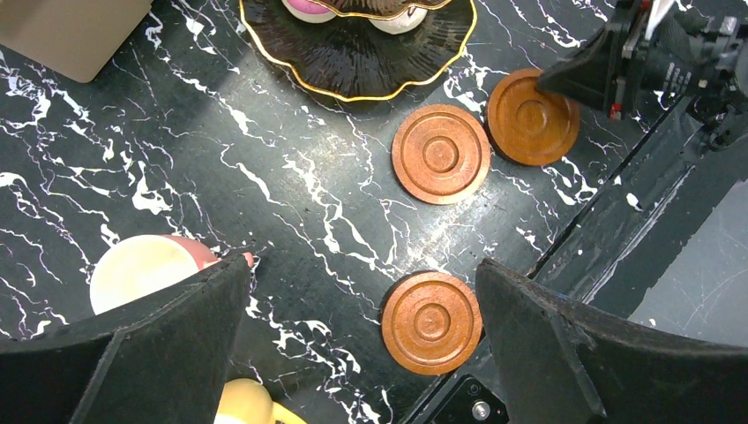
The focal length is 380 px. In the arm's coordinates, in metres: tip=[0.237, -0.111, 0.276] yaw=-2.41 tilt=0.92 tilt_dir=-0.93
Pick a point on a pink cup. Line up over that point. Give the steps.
Pink cup: pixel (140, 269)
Going straight down, the gripper lands at: (334, 241)
Gap right in the picture ≈ -0.160 m
Gap up in the picture ≈ -0.021 m
Picture right, in the arm's axes = (cos(yaw), sin(yaw)) = (cos(-2.41), sin(-2.41)) = (-0.744, -0.668)
Picture up, in the arm's axes = (-sin(yaw), cos(yaw)) = (0.668, -0.744)
Move = gap right · picture right + gap up · picture up = -0.160 · (-0.744, -0.668) + (-0.021) · (0.668, -0.744) = (0.105, 0.123) m
New position = tip + move = (0.237, -0.111) + (0.105, 0.123) = (0.342, 0.012) m
Distance to move = √(0.105² + 0.123²) = 0.162 m
Lined up before moving (within 0.02 m)? 0.162 ≥ 0.02, so no
